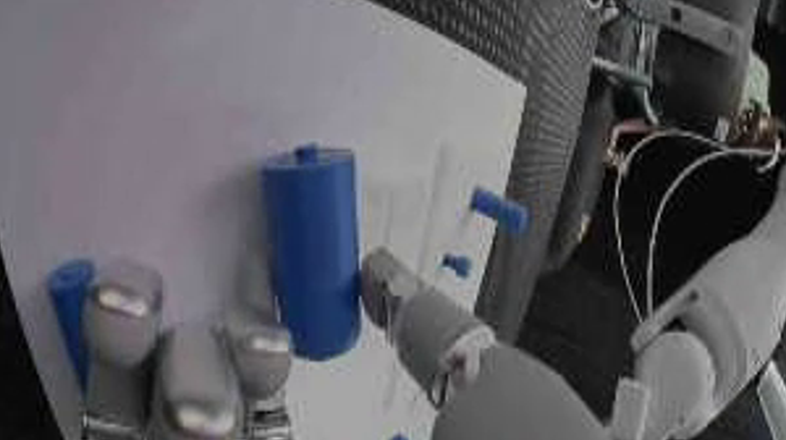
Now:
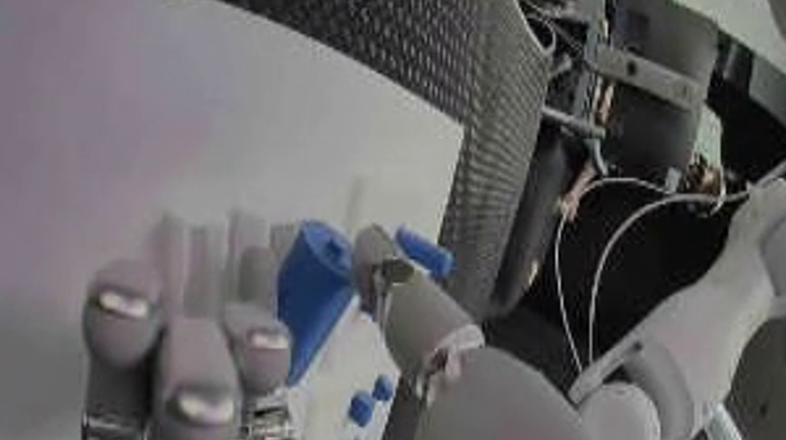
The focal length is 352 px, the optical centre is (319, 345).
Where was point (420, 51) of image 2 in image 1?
[478, 11]
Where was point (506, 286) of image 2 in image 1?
[561, 242]
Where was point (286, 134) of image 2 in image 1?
[374, 100]
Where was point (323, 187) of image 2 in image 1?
[405, 148]
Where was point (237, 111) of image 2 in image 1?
[333, 80]
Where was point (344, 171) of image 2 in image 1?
[422, 132]
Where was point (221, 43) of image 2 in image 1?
[318, 17]
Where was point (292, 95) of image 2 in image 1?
[378, 63]
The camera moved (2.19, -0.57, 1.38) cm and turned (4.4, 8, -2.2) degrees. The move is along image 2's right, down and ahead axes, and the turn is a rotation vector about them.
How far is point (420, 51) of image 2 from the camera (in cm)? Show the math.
In image 1: (478, 11)
Lens distortion: too large to triangulate
Depth by eye ≈ 19.6 cm
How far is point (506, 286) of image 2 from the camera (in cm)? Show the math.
In image 1: (561, 242)
Lens distortion: too large to triangulate
Depth by eye ≈ 130.5 cm
